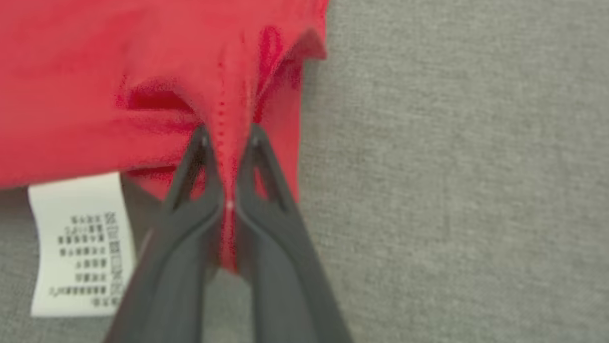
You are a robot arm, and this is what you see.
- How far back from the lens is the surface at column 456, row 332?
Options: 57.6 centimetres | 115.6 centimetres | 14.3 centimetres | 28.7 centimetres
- 14.3 centimetres
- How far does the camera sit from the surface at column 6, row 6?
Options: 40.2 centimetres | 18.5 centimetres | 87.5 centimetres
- 18.5 centimetres
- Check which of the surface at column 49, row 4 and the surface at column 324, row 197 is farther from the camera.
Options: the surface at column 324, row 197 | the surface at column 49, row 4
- the surface at column 49, row 4
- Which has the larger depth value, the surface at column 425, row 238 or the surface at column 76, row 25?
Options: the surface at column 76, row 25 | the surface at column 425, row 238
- the surface at column 76, row 25
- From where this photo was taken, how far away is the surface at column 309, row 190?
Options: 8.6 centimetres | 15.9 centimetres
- 15.9 centimetres
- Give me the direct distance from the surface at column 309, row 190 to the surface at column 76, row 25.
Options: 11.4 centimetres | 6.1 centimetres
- 11.4 centimetres
